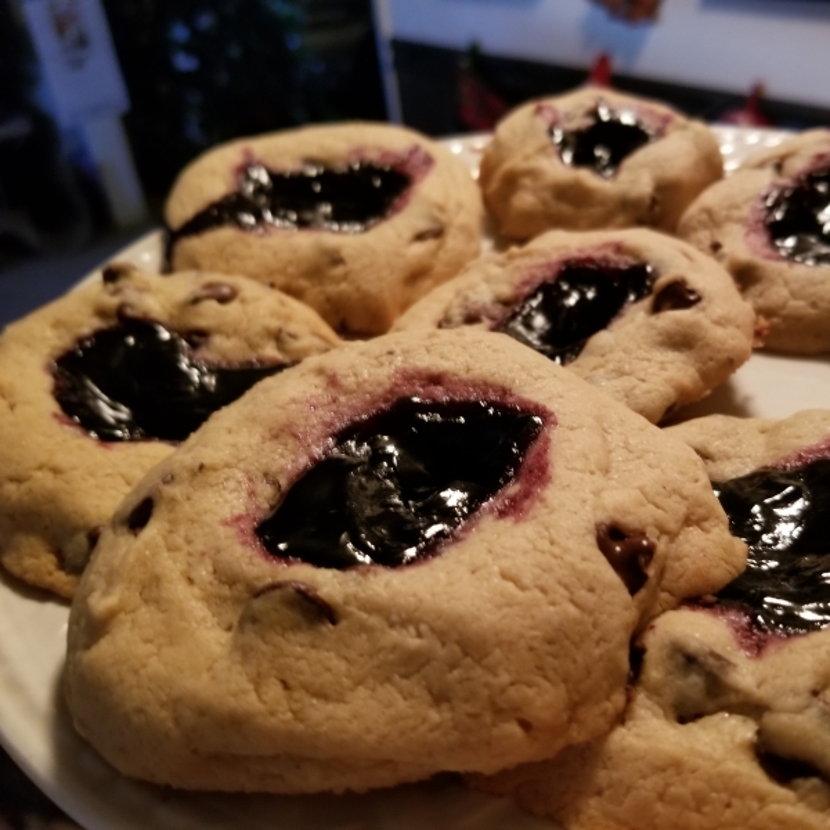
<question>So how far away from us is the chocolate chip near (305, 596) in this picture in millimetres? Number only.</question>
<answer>149</answer>
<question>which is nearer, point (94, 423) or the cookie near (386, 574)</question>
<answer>cookie near (386, 574)</answer>
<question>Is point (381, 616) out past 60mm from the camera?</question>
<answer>yes</answer>
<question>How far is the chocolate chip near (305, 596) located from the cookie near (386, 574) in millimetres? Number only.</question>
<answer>9</answer>
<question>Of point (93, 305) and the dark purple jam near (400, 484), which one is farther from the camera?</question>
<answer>point (93, 305)</answer>
